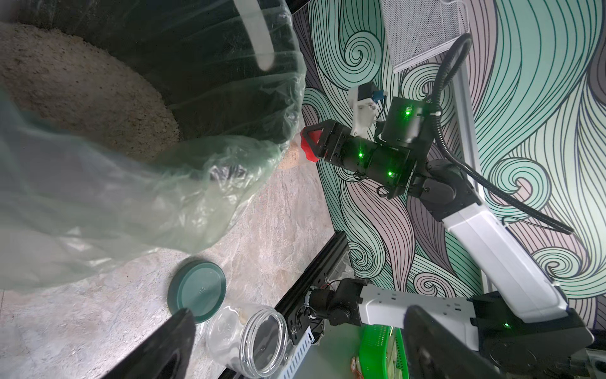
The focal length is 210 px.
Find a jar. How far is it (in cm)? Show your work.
Location: (247, 332)
Opposite edges: (205, 341), (287, 341)
Span in the image = 287 − 205 = 82 px
Physical span ≈ 12.5 cm
Distance from the camera = focal length × physical span / span in the image = 210 × 12.5 / 82 = 32.0 cm
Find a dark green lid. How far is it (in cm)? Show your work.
Location: (196, 288)
Opposite edges: (171, 280), (223, 300)
Span in the image = √((223 − 171)² + (300 − 280)²) = 56 px
Physical span ≈ 8.3 cm
Distance from the camera = focal length × physical span / span in the image = 210 × 8.3 / 56 = 31.1 cm
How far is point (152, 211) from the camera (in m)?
0.078
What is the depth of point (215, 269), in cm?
33.8
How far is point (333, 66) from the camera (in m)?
0.659
